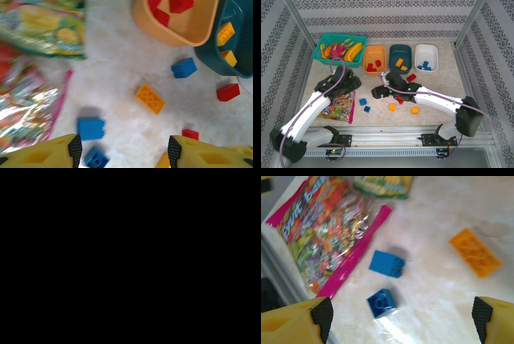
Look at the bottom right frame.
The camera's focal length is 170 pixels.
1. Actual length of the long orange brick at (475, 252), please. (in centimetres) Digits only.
6.3
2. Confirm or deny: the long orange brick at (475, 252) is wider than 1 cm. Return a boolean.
True
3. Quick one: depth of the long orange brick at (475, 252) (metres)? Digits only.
0.219
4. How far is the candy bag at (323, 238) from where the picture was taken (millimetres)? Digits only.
307
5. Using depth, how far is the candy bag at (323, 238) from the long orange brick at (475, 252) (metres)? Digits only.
0.251
